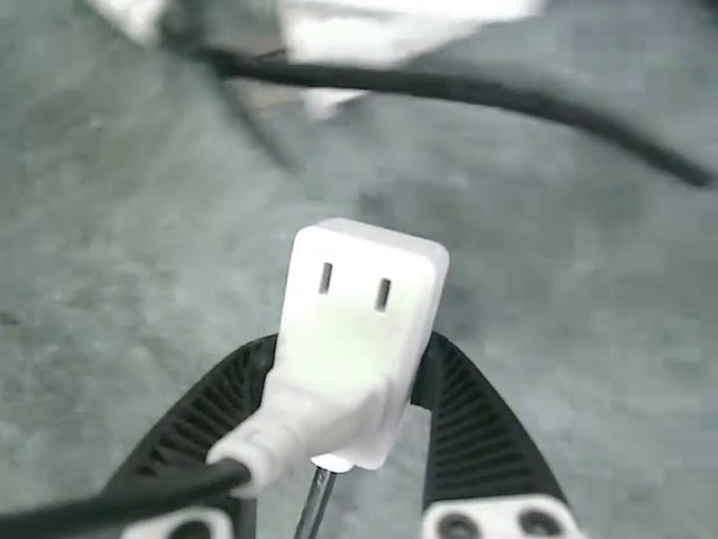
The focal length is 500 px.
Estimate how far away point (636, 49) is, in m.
0.118
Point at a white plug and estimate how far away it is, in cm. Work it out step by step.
Location: (365, 283)
Edge pixels: (278, 345), (409, 398)
Apparent span = √((409 − 278)² + (398 − 345)²) = 141 px
Actual span ≈ 3.2 cm
Depth = focal length × actual span / apparent span = 500 × 3.2 / 141 = 11.3 cm
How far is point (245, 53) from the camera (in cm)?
12.1
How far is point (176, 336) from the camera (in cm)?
14.3
